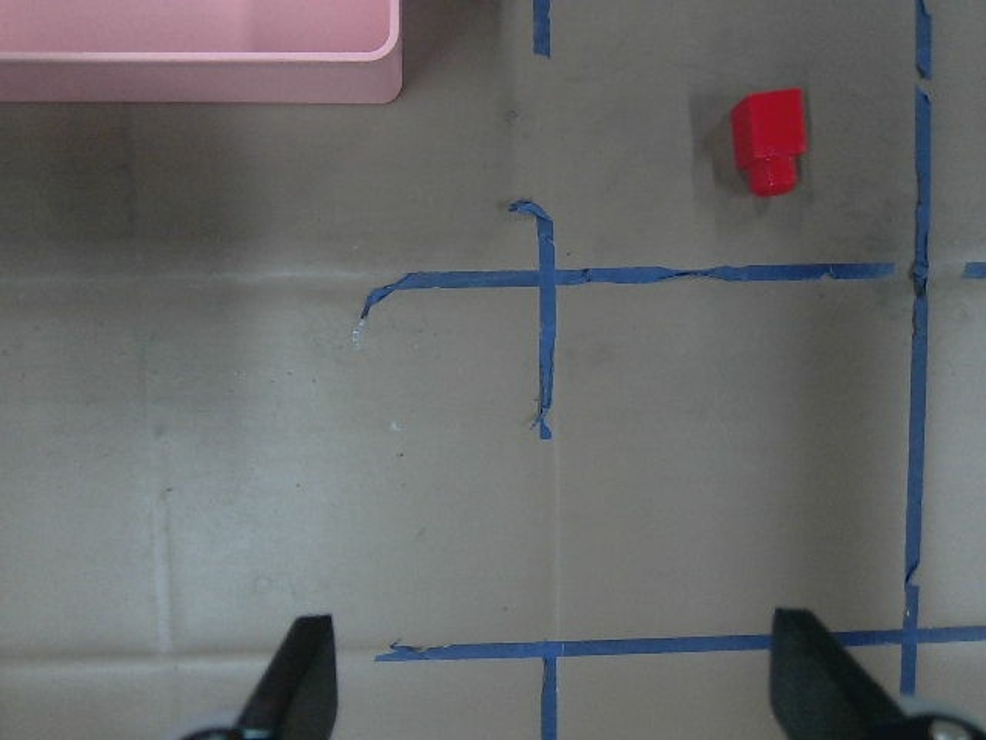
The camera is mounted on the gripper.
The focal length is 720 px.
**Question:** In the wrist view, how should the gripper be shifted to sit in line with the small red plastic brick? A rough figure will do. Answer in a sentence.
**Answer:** To aim the arm at the small red plastic brick, jog it 14 cm to the right and 16 cm up.

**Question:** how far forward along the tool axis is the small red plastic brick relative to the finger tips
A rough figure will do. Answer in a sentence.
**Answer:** Along where the gripper points, the separation between its tips and the small red plastic brick is 27 cm.

